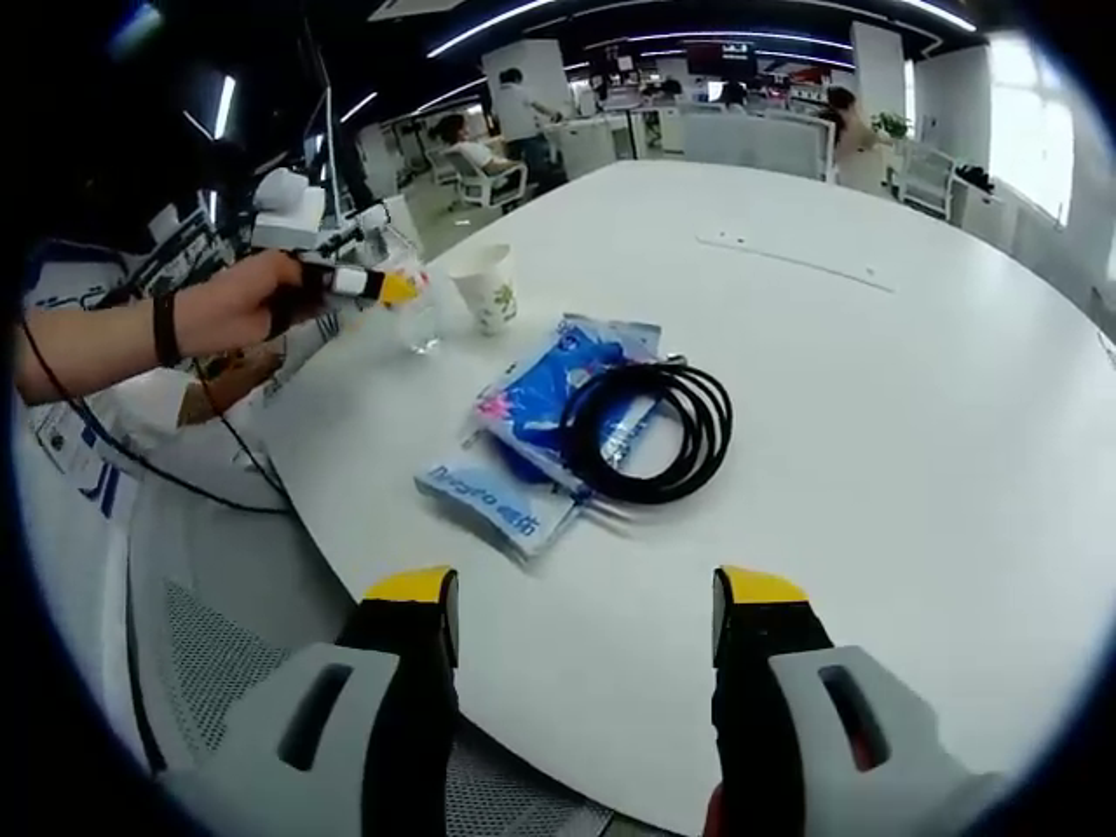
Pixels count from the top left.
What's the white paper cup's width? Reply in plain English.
My estimate is 54 millimeters.
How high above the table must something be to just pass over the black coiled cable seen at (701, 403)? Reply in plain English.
Its top is 32 millimeters up.
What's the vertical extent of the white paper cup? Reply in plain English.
It stands 81 millimeters high.
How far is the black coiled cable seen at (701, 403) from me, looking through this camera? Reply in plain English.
It's roughly 247 millimeters from the lens.
